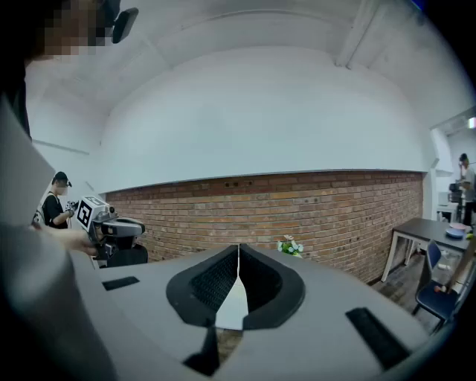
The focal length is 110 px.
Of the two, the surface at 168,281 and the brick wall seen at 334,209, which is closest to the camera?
surface at 168,281
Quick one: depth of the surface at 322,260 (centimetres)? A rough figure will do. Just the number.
79
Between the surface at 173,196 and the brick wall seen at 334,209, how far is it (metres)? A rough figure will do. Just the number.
1.50
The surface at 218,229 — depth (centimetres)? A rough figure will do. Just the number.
95
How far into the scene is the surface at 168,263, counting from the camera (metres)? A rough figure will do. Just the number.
0.06
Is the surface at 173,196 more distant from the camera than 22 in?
yes
